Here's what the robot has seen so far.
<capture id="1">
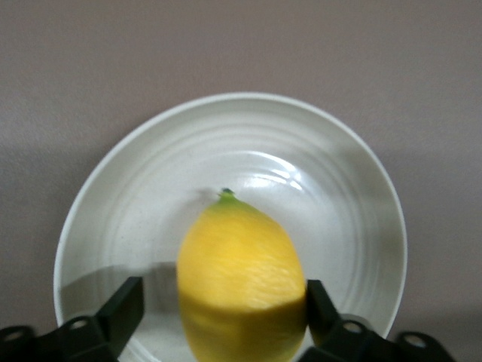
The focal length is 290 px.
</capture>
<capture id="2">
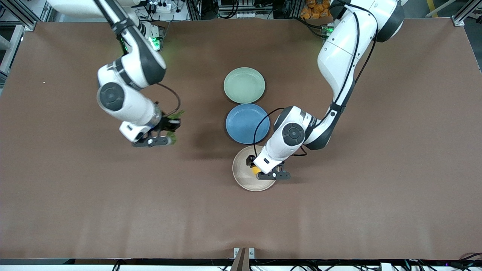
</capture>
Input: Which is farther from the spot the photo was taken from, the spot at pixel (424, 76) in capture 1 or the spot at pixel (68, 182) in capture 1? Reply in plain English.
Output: Of the spot at pixel (424, 76) in capture 1 and the spot at pixel (68, 182) in capture 1, the one sitting further away is the spot at pixel (424, 76) in capture 1.
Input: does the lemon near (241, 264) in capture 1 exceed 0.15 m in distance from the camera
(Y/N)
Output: N
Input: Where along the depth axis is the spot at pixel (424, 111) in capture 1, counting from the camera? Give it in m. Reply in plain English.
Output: Along the camera's viewing axis, the spot at pixel (424, 111) in capture 1 is 0.204 m out.
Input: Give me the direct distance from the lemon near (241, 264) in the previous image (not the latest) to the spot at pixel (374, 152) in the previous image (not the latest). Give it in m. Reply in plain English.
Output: From the lemon near (241, 264) in the previous image (not the latest) to the spot at pixel (374, 152) in the previous image (not the latest) it is 0.129 m.
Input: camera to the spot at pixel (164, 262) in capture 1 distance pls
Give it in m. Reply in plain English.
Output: The camera depth at the spot at pixel (164, 262) in capture 1 is 0.157 m.
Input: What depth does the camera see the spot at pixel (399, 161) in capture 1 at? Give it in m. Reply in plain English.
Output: From where the picture was taken, the spot at pixel (399, 161) in capture 1 is about 0.202 m away.
